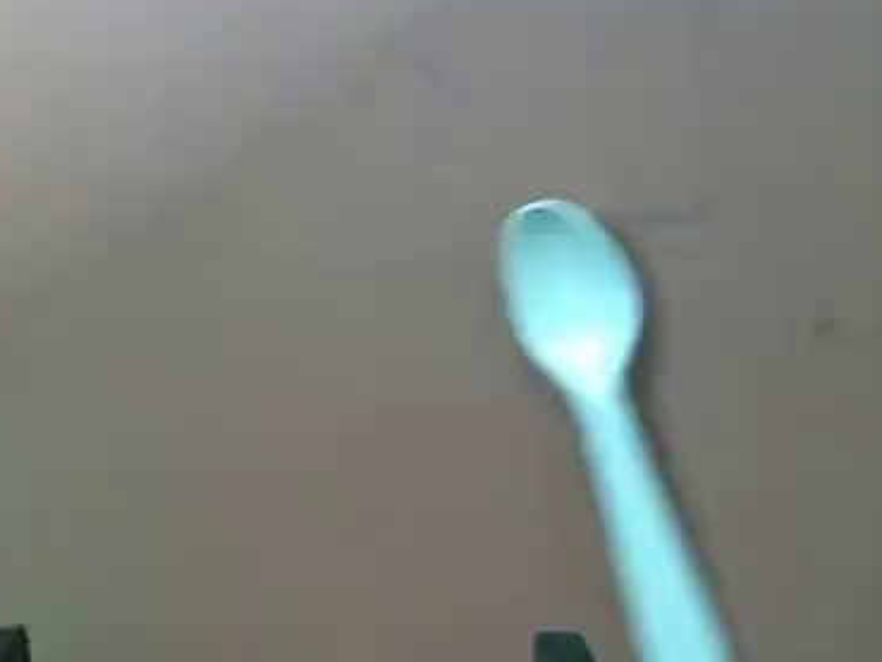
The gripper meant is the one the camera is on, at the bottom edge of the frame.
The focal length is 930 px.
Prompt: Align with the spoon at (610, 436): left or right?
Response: right

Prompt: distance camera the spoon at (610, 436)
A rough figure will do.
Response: about 26 cm

